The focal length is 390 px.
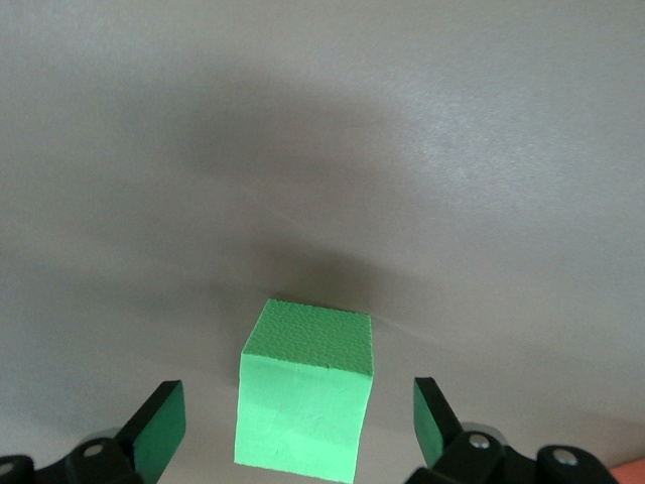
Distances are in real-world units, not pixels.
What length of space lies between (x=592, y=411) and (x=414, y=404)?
15.2 cm

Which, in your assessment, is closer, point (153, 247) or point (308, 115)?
point (308, 115)

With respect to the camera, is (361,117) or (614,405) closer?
(361,117)

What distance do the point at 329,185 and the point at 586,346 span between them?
171mm

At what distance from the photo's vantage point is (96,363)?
9.70 inches

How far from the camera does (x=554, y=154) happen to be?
19.1 cm

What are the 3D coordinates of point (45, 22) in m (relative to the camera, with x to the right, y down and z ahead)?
(-0.139, -0.110, 0.192)

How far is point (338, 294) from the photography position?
0.221 m

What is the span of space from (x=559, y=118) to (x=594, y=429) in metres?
0.185

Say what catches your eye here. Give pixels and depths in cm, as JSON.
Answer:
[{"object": "green block", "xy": [302, 398], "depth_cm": 17.9}]

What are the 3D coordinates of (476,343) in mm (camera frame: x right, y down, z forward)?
(87, 57, 223)

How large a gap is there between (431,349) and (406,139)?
0.120 metres

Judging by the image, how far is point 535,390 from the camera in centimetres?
22.9

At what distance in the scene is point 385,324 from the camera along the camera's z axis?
0.224 m

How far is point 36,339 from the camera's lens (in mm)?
245

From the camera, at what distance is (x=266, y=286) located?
22.3cm

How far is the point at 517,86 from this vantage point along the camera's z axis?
7.25 inches

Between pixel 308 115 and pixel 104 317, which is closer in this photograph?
pixel 308 115
